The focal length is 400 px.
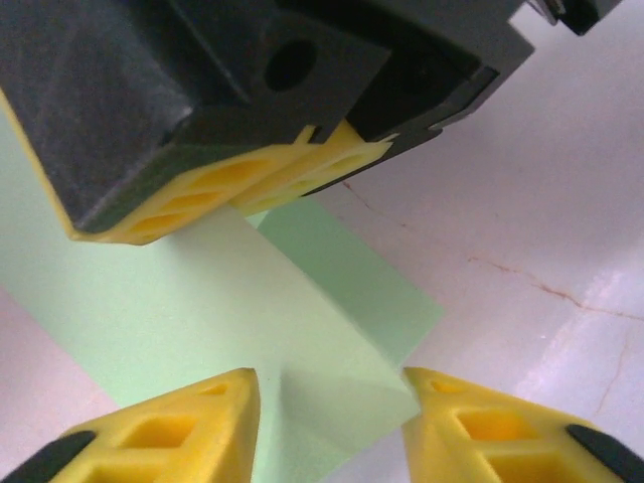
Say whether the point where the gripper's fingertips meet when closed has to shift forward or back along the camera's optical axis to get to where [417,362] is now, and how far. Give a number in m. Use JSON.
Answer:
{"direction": "forward", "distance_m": 0.035}

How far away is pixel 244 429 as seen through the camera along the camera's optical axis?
80 mm

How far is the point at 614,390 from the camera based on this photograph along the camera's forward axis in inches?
4.74

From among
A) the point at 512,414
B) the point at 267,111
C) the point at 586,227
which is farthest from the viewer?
the point at 586,227

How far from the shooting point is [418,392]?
0.08 meters

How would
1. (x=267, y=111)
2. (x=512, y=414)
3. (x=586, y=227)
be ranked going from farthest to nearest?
(x=586, y=227) > (x=512, y=414) > (x=267, y=111)

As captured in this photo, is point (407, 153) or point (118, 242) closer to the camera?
point (118, 242)

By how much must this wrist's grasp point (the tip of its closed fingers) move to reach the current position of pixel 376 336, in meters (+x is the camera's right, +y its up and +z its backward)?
(0.016, 0.003, -0.037)

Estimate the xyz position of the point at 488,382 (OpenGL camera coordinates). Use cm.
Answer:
(5.3, -4.5, -12.5)

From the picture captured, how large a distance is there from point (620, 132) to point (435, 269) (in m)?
0.07

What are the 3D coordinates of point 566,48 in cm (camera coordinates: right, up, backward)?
(8.2, 6.5, -13.2)

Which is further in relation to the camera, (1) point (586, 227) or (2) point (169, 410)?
(1) point (586, 227)

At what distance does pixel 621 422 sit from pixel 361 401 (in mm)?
90

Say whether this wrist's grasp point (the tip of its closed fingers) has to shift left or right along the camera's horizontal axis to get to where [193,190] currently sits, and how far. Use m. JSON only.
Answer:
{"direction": "left", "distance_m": 0.020}

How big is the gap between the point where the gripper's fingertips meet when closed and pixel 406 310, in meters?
0.05

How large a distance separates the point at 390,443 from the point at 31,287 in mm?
140

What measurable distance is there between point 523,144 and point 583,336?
0.211 feet

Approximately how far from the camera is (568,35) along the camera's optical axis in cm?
13.2

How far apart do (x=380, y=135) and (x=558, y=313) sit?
9.5 centimetres

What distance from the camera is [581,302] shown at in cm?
12.4

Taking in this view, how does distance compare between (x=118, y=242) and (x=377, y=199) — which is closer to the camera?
(x=118, y=242)

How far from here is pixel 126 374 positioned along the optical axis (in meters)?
0.13

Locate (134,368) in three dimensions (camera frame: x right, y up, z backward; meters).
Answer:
(-0.063, -0.043, -0.132)

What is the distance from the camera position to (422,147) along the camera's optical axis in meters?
0.14

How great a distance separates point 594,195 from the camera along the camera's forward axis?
0.415 feet

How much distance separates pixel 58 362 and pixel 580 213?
18.8 cm

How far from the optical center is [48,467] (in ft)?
0.18
